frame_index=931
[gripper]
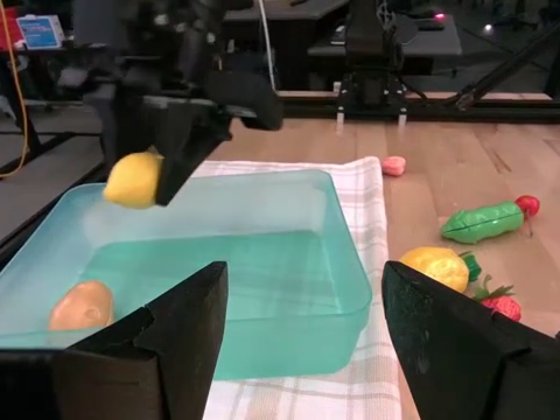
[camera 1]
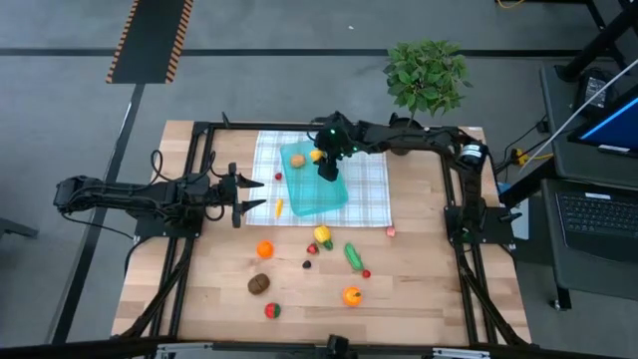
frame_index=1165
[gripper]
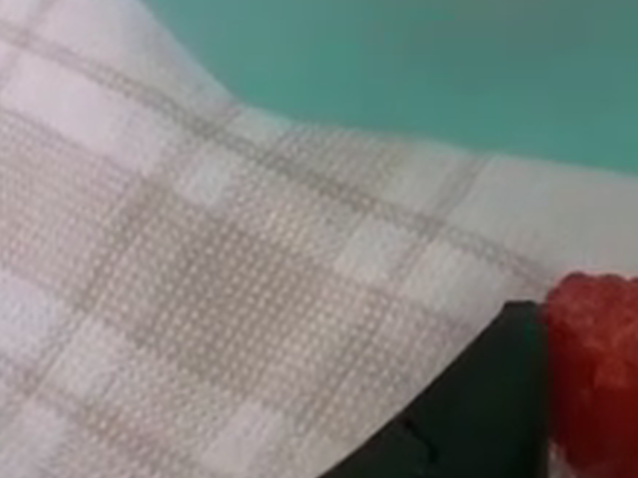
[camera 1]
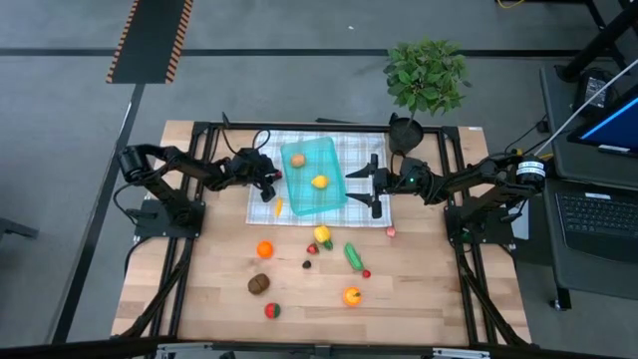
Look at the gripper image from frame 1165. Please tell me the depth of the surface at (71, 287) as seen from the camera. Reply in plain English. 135mm, roughly.
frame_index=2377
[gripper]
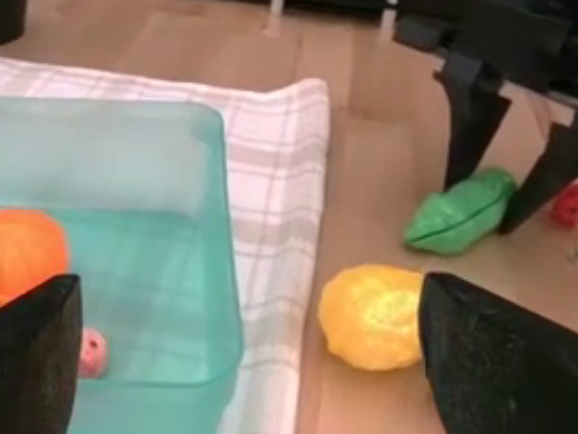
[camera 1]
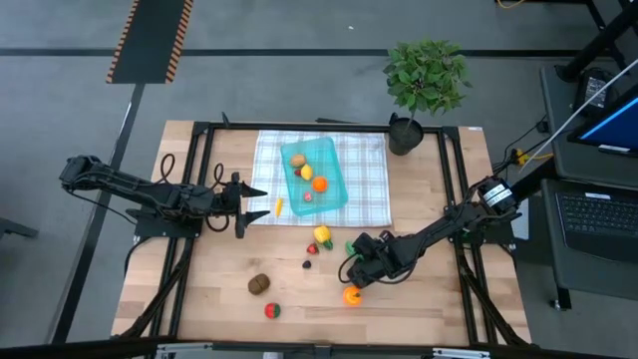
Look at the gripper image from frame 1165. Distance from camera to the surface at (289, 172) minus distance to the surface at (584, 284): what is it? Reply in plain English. Depth difference is 32mm.
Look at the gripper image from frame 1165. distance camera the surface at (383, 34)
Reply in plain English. It's roughly 108mm from the lens.
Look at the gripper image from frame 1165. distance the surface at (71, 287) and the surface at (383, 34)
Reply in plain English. Somewhere around 55mm.
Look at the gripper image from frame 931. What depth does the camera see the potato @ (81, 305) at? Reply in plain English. It's roughly 266mm from the lens.
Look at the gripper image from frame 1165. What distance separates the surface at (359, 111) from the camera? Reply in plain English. Depth: 129mm.
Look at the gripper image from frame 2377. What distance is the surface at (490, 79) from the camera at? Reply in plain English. Its depth is about 404mm.
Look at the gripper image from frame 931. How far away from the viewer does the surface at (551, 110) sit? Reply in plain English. Approximately 633mm.
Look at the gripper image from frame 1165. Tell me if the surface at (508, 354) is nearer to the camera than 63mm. nope
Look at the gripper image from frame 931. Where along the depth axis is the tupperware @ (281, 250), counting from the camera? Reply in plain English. It's roughly 375mm from the lens.
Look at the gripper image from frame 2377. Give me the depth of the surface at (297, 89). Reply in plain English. About 497mm from the camera.
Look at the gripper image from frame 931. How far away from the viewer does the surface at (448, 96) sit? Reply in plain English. Estimated at 685mm.
